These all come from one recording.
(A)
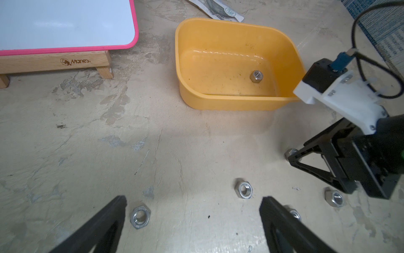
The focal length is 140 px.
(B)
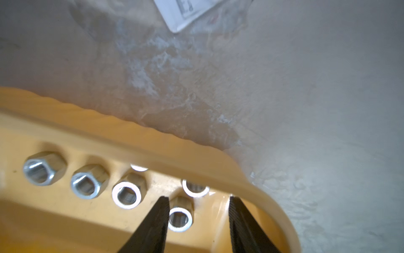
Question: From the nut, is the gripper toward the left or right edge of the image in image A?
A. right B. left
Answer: B

